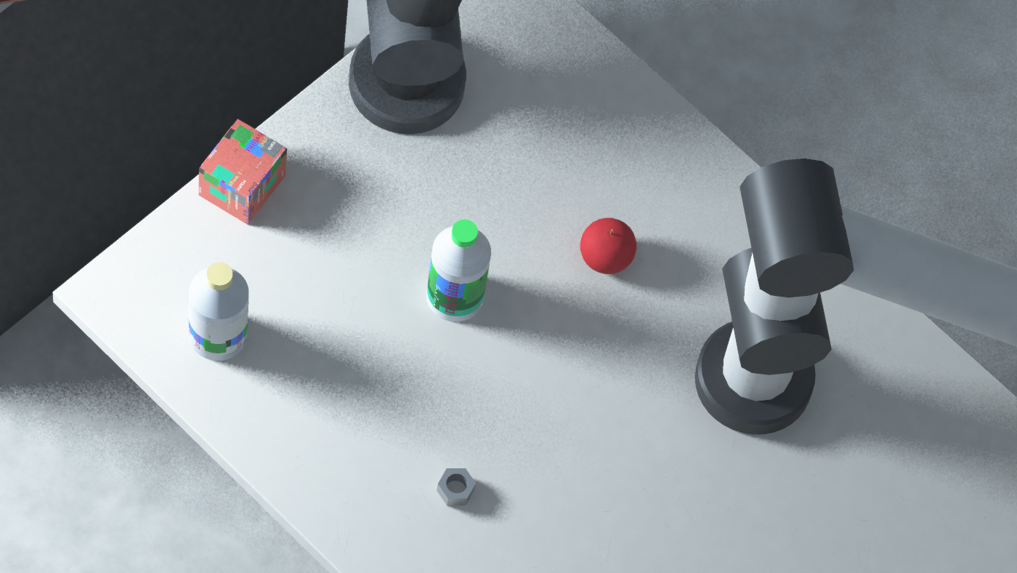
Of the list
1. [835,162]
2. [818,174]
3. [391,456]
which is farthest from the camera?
[835,162]

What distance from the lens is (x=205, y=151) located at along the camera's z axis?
5.311 m

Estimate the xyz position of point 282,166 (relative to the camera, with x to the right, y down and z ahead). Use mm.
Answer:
(-272, -144, 4586)

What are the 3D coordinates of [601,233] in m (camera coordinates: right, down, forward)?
(0.110, -0.064, 4.553)

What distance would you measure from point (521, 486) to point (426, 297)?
265mm

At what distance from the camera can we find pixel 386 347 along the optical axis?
4.529m

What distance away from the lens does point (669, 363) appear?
14.928 ft

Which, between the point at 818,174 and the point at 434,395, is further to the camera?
the point at 434,395

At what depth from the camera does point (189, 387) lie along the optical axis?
14.714ft

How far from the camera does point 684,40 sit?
552.2cm

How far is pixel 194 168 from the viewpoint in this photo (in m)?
5.324

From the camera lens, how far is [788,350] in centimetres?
433.9

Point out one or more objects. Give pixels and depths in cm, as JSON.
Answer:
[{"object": "box", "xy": [242, 171], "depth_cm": 454.1}]

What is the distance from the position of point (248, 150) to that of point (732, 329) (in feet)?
2.033

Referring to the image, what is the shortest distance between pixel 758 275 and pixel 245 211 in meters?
0.715

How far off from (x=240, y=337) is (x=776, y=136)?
1238 mm

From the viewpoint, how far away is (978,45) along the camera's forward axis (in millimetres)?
5559

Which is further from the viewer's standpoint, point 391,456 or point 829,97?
point 829,97
